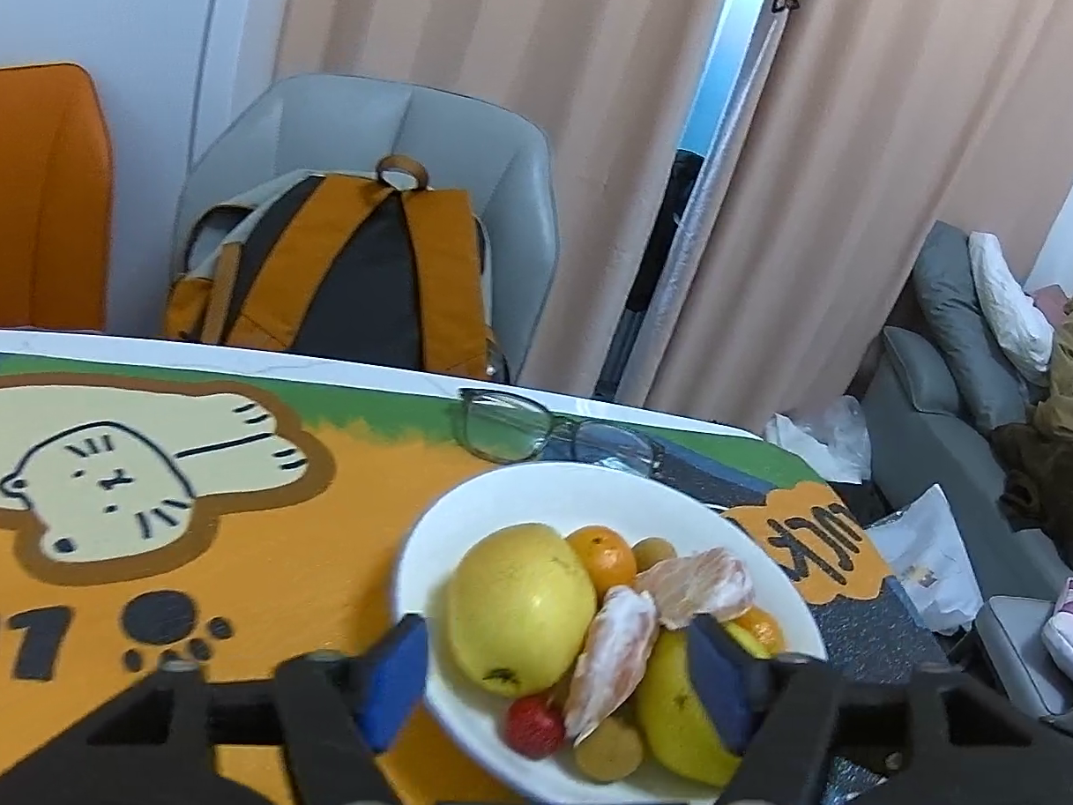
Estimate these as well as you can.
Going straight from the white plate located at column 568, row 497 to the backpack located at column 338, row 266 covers 0.428 metres.
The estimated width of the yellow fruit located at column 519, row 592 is 0.057 metres.
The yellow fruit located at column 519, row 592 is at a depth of 0.245 metres.
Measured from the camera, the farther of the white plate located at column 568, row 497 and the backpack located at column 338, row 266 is the backpack.
